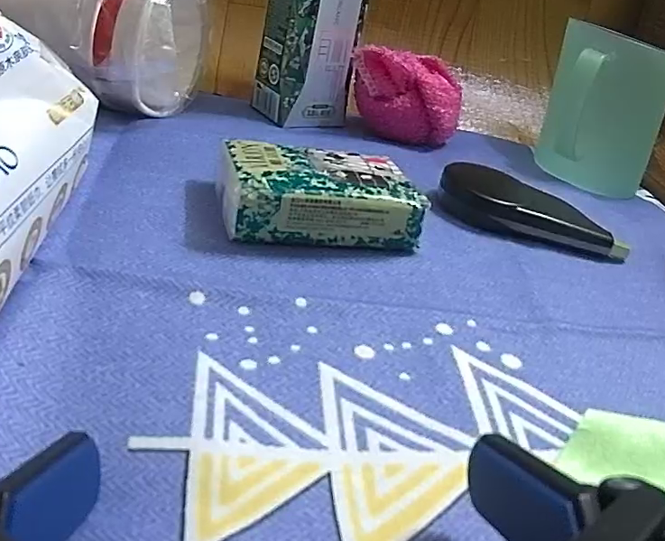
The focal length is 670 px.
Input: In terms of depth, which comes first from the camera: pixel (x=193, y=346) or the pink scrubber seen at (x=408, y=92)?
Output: pixel (x=193, y=346)
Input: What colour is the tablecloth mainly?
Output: Blue-purple
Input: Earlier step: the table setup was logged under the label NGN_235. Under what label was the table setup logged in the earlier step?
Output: The table setup was logged under the label NGN_235.
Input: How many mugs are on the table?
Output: There is one mug on the table.
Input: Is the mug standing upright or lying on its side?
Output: Standing upright
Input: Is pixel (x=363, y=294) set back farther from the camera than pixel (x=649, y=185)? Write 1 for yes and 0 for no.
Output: 0
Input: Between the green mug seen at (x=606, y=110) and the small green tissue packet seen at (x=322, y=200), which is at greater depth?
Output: the green mug
